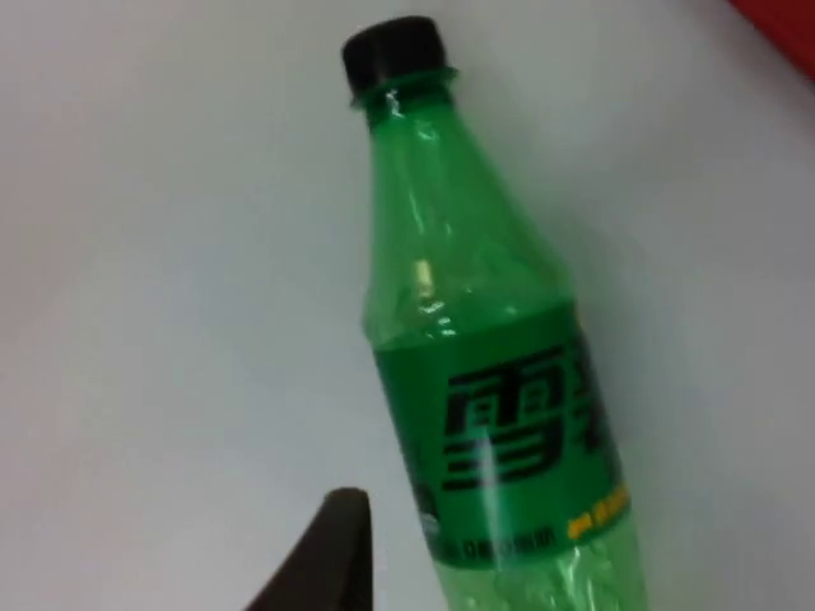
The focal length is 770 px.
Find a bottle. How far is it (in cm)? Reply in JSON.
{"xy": [474, 327], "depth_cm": 20.1}
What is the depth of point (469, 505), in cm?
20.3
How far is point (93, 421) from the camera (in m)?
0.268
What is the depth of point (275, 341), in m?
0.263
